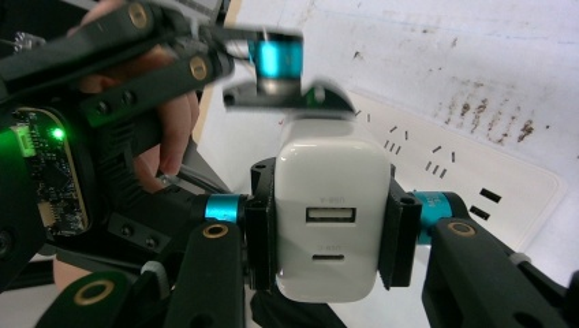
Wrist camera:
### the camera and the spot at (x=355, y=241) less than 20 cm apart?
Yes.

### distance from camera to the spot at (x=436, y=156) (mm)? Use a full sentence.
From the viewpoint of this photo, the spot at (x=436, y=156) is 227 mm away.

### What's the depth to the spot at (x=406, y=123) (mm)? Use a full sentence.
In this image, the depth of the spot at (x=406, y=123) is roughly 248 mm.

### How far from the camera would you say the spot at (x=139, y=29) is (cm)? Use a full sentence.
Seen from the camera, the spot at (x=139, y=29) lies at a depth of 11.3 cm.

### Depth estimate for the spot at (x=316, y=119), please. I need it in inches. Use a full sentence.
In camera coordinates, the spot at (x=316, y=119) has a depth of 4.0 in.

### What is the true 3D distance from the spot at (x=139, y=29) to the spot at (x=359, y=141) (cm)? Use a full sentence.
A straight line from the spot at (x=139, y=29) to the spot at (x=359, y=141) would be 9.5 cm long.

